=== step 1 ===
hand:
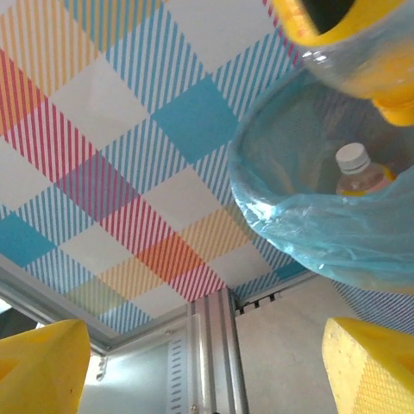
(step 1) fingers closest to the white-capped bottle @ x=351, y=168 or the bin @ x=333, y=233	The bin
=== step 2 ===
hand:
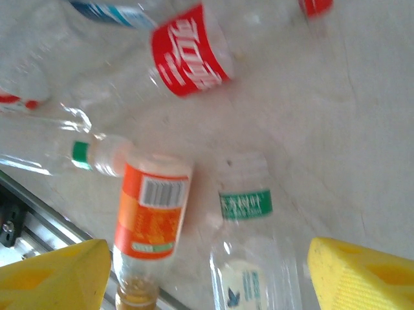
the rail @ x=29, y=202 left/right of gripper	Left
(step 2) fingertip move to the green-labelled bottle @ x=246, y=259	Right 2.7 centimeters, then down 6.8 centimeters, then forward 5.7 centimeters
